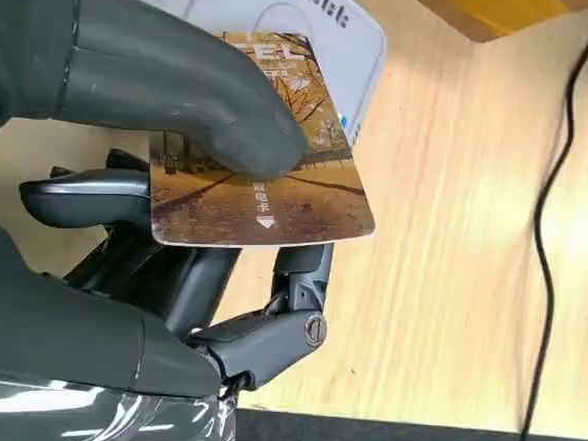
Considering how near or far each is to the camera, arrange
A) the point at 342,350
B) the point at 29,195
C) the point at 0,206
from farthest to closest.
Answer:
1. the point at 342,350
2. the point at 0,206
3. the point at 29,195

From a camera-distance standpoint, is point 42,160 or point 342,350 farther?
point 342,350

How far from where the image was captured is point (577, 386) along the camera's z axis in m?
0.344

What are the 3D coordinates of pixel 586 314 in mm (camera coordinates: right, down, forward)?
(228, 73, 352)

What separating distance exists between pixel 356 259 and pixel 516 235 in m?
0.140

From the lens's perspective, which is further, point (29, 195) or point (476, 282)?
point (476, 282)

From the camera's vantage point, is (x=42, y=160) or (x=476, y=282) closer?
(x=42, y=160)

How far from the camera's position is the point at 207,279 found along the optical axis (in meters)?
0.119

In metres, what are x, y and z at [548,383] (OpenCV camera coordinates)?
(0.184, 0.118, 0.325)

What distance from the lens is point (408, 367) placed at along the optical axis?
25.2 cm

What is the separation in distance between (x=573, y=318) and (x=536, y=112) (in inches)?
6.25

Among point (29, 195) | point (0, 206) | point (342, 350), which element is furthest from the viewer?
point (342, 350)

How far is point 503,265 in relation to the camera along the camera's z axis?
0.299 metres

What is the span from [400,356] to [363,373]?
1.08 inches

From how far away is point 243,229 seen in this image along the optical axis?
4.34 inches

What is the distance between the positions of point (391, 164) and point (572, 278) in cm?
20.0

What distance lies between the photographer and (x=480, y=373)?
28.6 centimetres

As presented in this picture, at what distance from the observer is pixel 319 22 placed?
19.9cm

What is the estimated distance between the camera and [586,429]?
1.148 ft

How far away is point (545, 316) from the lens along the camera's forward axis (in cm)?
32.5

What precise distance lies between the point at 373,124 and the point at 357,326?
10.6cm

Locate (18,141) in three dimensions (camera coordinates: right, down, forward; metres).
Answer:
(-0.099, -0.029, 0.160)

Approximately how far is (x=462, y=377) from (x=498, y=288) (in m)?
0.064
